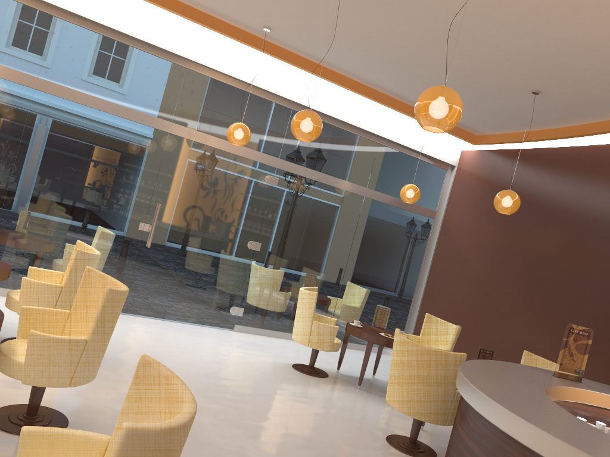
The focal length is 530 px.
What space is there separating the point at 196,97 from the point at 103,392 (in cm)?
424

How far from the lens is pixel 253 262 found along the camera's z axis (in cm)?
782

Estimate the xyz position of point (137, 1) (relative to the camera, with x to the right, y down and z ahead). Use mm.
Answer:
(-2044, -2770, 6439)

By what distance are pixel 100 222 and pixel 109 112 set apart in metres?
1.40

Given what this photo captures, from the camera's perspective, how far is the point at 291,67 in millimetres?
7430

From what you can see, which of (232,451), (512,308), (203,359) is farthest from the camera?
(512,308)

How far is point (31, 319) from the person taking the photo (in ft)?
12.0

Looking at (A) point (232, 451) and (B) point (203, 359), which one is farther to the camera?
(B) point (203, 359)

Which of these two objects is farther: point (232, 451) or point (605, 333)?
point (605, 333)

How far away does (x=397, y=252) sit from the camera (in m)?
9.04

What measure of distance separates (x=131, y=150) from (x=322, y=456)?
15.0ft

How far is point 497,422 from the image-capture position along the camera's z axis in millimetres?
2511

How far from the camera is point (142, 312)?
7.15 m

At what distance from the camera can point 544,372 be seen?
405 cm

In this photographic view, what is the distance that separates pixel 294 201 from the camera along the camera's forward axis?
26.3ft

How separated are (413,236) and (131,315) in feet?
15.8

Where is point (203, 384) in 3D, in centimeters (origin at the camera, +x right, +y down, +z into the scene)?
(-98, 151, 511)

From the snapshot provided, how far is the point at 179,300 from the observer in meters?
7.37

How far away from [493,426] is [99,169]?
5.67m

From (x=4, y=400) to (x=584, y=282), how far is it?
639cm

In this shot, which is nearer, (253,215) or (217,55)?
(217,55)

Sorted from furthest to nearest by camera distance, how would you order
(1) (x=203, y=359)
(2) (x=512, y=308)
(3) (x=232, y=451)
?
1. (2) (x=512, y=308)
2. (1) (x=203, y=359)
3. (3) (x=232, y=451)

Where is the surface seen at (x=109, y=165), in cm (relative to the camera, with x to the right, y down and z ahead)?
(-249, -81, 674)
